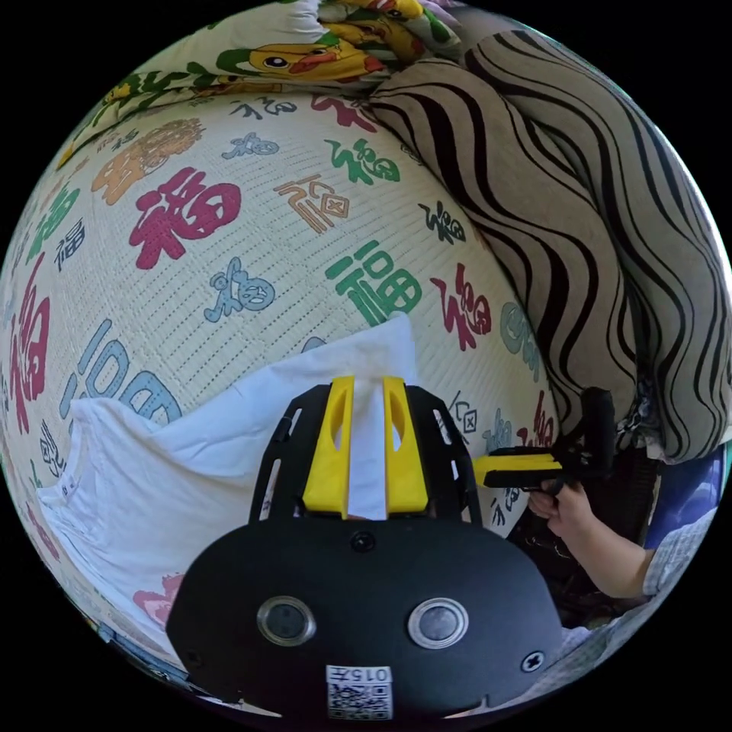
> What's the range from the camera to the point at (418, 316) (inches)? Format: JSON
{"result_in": 9.4}
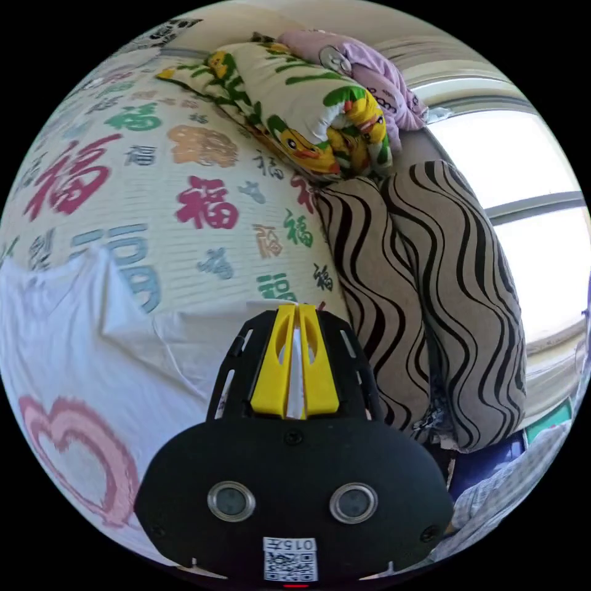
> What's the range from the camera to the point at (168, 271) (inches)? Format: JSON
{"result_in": 8.3}
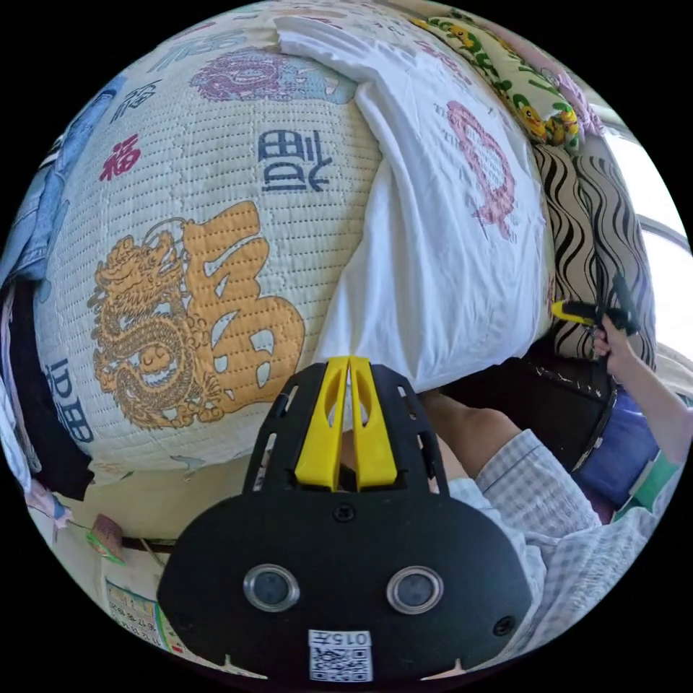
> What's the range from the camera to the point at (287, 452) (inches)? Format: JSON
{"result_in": 2.6}
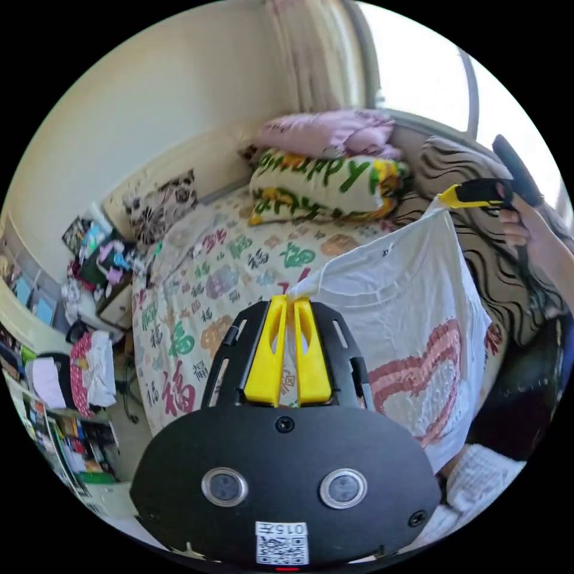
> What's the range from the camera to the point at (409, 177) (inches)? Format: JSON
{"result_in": 27.8}
